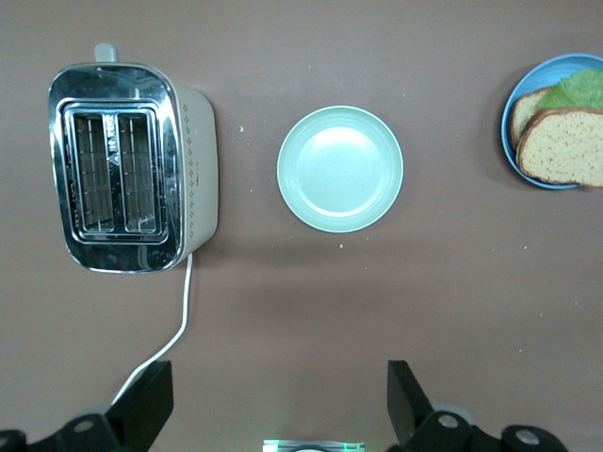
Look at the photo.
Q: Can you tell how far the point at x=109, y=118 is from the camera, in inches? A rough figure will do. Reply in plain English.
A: The estimated depth of the point at x=109, y=118 from the camera is 16 inches.
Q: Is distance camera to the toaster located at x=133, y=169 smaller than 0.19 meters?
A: No.
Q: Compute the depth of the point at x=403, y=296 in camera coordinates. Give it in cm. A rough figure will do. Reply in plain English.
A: The point at x=403, y=296 has a depth from the camera of 64 centimeters.
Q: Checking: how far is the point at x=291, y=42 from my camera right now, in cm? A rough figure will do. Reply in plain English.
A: In this image, the depth of the point at x=291, y=42 is roughly 56 centimeters.
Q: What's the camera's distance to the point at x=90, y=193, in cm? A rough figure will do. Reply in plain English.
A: The point at x=90, y=193 sits 44 centimeters from the camera.
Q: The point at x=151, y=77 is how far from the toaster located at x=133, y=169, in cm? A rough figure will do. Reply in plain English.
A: Going straight from the toaster located at x=133, y=169 to the point at x=151, y=77 covers 11 centimeters.
